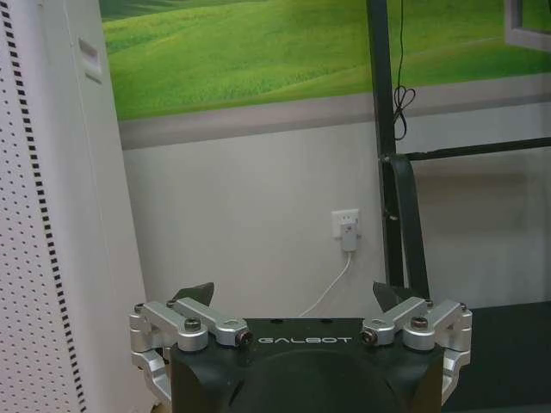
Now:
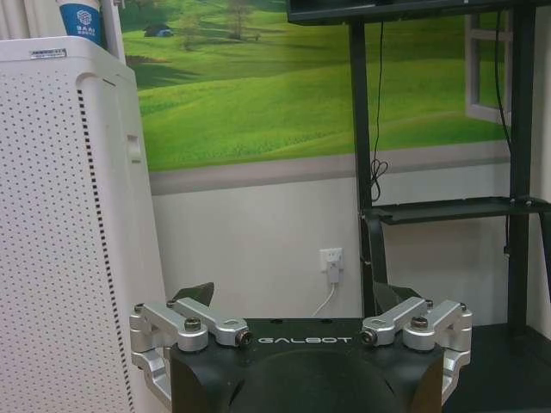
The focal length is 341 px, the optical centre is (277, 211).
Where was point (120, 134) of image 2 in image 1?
[67, 31]
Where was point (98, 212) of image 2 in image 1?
[27, 121]
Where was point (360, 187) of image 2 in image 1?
[380, 129]
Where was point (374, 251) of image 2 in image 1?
[404, 200]
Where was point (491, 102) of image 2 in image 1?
[536, 26]
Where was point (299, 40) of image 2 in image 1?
out of view
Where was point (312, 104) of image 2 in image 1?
[319, 33]
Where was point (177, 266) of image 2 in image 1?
[161, 235]
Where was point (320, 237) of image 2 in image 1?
[332, 197]
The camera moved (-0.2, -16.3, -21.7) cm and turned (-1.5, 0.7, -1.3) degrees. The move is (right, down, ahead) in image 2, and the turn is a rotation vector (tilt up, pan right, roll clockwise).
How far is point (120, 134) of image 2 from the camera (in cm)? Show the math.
Same point in image 1: (67, 31)
Lens distortion: small
With the camera's turn undone = (67, 31) rotated by (1.5, -0.7, 1.3) degrees = (62, 13)
Disparity in y = 13 − 134 = -121 px
Pixels from centre = 13 − 211 = -198 px
Depth = (focal length × move down − pixels from centre × move ahead) / disparity = (341 × (-16.3) − (-198) × (-21.7)) / (-121) = (-5558.3 − 4296.6) / (-121) = -9854.9 / (-121) = 81.4 cm
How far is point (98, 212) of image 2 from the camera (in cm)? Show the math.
Same point in image 1: (27, 121)
Lens distortion: small
With the camera's turn undone = (27, 121) rotated by (1.5, -0.7, 1.3) degrees = (21, 105)
Disparity in y = 105 − 212 = -107 px
Pixels from centre = 105 − 211 = -106 px
Depth = (focal length × move down − pixels from centre × move ahead) / disparity = (341 × (-16.3) − (-106) × (-21.7)) / (-107) = (-5558.3 − 2300.2) / (-107) = -7858.5 / (-107) = 73.4 cm
